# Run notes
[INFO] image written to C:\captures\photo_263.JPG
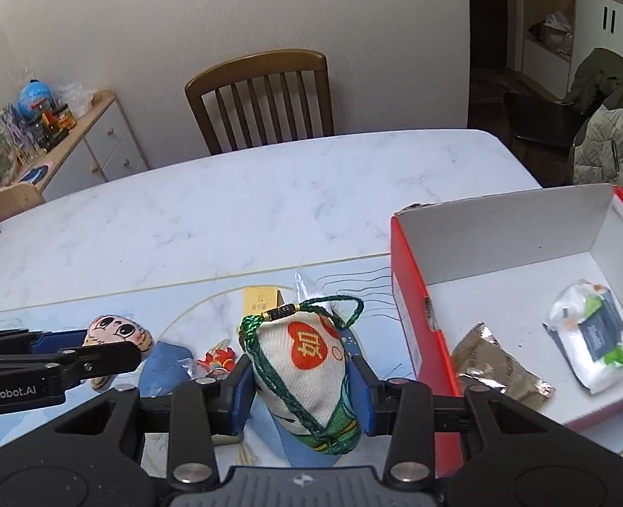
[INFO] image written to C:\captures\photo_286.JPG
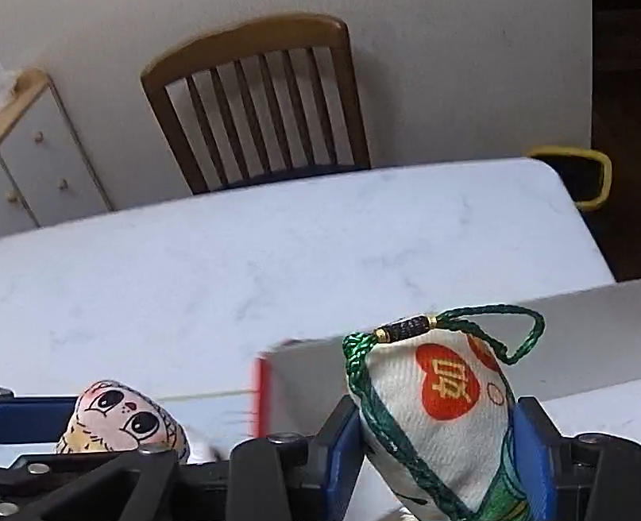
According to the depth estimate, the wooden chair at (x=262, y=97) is 129.5 centimetres from the camera.
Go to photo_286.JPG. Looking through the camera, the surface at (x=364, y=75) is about 132.0 centimetres away.
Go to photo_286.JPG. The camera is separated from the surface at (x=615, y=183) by 170.1 centimetres.
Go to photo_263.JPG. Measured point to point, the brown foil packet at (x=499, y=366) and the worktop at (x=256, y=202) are 39.9 centimetres apart.
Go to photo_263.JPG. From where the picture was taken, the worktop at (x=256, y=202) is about 54.4 centimetres away.
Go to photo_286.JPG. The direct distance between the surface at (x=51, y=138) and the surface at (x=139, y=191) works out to 30.8 centimetres.
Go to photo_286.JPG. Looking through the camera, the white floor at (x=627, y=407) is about 38.7 centimetres away.
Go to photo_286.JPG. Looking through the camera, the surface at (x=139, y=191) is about 155.3 centimetres away.
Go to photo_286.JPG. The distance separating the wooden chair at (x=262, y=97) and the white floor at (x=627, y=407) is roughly 108.5 centimetres.
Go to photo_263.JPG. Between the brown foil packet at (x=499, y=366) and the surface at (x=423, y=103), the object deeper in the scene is the surface at (x=423, y=103).
